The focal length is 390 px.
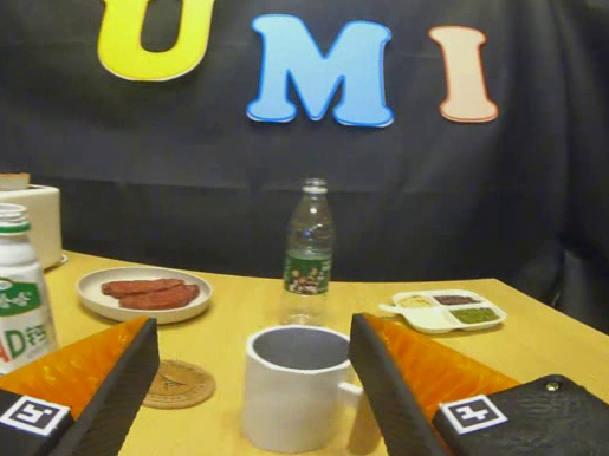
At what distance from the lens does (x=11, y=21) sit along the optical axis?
0.646m

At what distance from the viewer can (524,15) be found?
81.0cm

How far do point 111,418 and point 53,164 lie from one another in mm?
865

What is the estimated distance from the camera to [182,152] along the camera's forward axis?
0.787m

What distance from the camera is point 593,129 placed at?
778 millimetres

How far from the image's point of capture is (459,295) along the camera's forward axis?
57.5 cm

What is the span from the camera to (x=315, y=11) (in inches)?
30.80

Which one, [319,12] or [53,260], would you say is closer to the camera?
[53,260]

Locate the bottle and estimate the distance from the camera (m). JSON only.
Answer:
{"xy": [11, 287], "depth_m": 0.192}

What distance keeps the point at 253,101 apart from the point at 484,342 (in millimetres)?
691

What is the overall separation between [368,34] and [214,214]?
0.600m

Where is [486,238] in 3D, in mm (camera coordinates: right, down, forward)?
(456, 44, 900)

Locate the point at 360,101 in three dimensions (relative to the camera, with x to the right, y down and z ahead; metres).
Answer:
(0.131, -0.323, 0.823)

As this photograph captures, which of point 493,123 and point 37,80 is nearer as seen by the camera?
point 37,80

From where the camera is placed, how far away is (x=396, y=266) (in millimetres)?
888

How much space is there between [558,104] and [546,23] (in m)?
0.282

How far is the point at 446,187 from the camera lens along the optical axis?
0.868 m

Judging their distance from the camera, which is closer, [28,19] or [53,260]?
[53,260]
